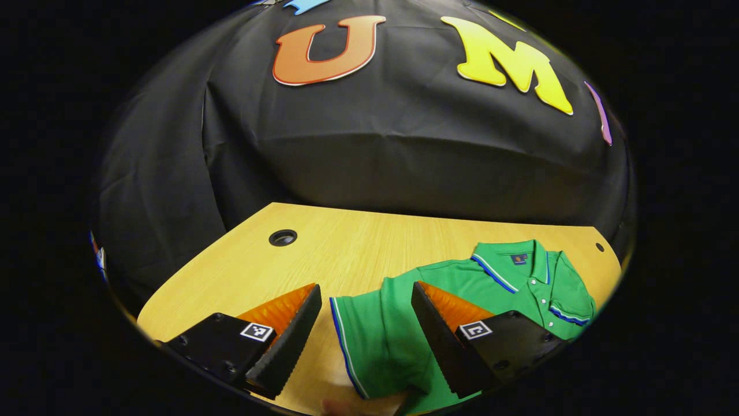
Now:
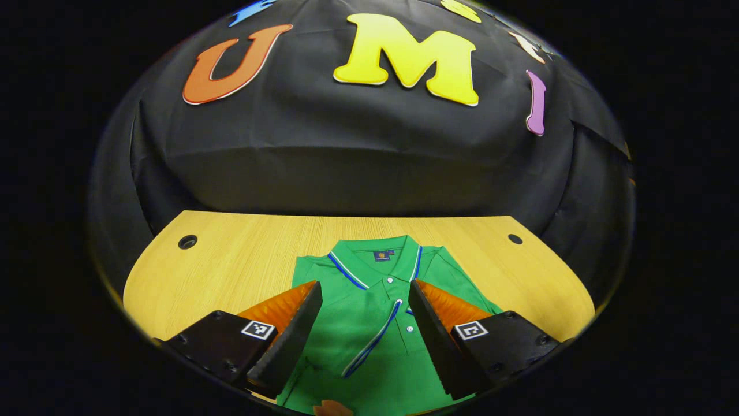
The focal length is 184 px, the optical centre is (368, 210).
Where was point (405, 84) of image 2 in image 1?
[521, 89]
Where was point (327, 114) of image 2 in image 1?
[460, 108]
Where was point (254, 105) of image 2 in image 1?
[374, 90]
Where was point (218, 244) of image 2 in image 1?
[329, 242]
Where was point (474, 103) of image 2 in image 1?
[571, 112]
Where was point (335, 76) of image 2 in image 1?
[459, 72]
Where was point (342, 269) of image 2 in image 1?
[490, 273]
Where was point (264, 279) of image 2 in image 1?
hidden
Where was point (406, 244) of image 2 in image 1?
[536, 248]
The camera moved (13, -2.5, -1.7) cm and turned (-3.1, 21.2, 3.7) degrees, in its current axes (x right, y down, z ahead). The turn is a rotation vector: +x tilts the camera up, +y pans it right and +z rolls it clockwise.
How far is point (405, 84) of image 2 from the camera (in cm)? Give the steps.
In image 1: (521, 89)
Lens distortion: too large to triangulate
Depth ≈ 28.6 cm
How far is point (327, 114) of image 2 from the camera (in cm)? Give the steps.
In image 1: (460, 108)
Lens distortion: too large to triangulate
Depth ≈ 30.2 cm
